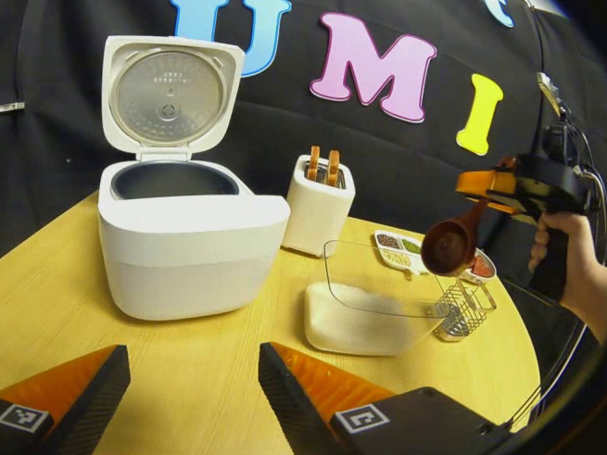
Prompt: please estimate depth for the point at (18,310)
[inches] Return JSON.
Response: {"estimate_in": 9.8}

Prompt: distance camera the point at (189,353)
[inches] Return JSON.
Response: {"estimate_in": 12.8}

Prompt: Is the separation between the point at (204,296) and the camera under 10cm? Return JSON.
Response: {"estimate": false}

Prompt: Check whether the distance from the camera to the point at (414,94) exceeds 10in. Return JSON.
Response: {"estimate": true}

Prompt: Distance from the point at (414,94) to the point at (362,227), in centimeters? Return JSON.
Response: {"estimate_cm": 45.2}

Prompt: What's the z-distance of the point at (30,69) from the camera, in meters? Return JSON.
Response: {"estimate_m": 0.469}

